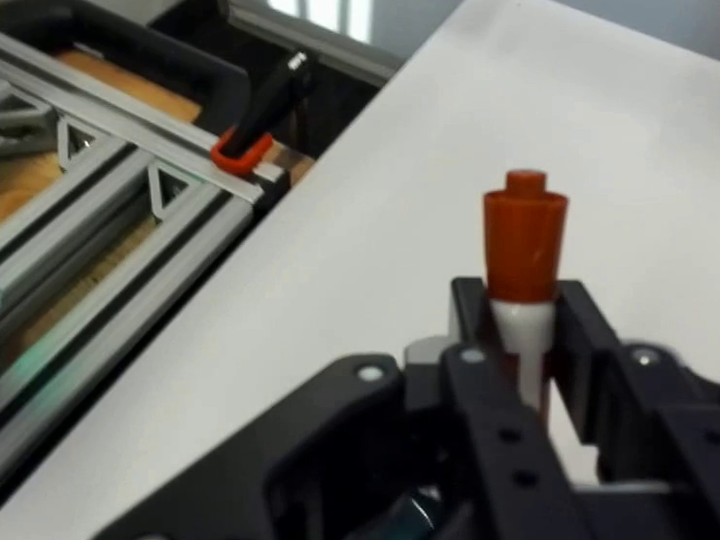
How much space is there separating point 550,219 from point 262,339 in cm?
26.8

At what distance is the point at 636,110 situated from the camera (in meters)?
0.532

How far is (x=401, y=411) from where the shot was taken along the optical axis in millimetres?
120

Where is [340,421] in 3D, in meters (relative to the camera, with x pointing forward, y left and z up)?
(0.108, 0.003, -0.023)

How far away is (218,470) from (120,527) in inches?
0.56

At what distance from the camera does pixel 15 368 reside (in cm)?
37.3

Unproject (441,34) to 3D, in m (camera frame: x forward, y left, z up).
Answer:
(0.572, -0.067, 0.192)

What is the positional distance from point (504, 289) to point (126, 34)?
480 millimetres

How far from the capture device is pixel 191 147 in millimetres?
473

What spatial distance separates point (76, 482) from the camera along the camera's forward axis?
0.348 metres

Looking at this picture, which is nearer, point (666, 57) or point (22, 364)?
point (22, 364)

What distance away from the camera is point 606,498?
9.4 centimetres

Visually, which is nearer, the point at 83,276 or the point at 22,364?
the point at 22,364

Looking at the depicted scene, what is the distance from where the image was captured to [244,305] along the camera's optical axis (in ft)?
1.345

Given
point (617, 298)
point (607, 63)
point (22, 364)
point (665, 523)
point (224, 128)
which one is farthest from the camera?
point (607, 63)

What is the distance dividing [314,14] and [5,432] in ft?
4.676

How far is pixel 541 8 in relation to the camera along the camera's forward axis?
60.4cm

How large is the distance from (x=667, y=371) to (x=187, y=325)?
31.6 cm

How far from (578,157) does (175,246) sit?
282 mm

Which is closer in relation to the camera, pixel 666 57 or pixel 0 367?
pixel 0 367

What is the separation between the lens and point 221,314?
40.7 centimetres

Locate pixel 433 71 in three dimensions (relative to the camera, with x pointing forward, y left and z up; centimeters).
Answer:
(54.5, -5.7, 15.4)

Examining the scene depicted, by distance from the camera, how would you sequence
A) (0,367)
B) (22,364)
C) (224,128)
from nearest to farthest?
(22,364)
(0,367)
(224,128)
